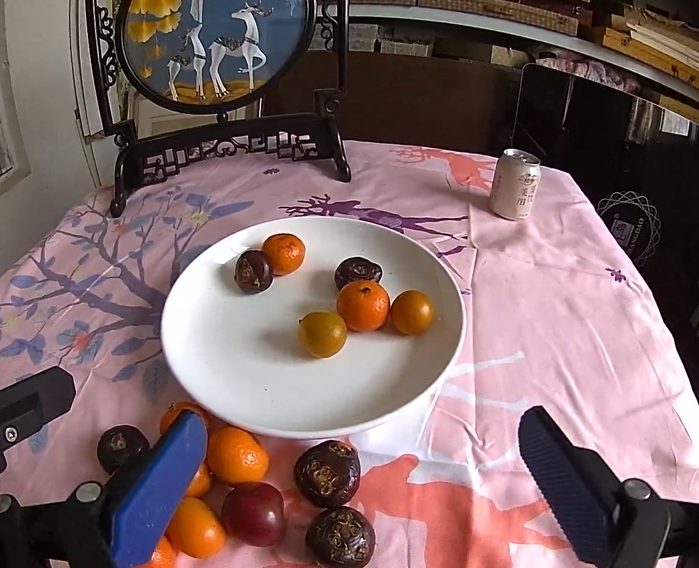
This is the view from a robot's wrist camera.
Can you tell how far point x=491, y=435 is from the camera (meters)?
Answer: around 0.240 m
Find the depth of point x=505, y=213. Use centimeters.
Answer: around 48.0 cm
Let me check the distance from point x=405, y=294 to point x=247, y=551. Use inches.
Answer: around 8.8 in
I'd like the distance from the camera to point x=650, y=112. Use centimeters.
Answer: around 79.9 cm
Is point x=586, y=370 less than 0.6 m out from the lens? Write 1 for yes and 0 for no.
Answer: 1
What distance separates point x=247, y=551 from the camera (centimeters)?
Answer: around 17.8 cm
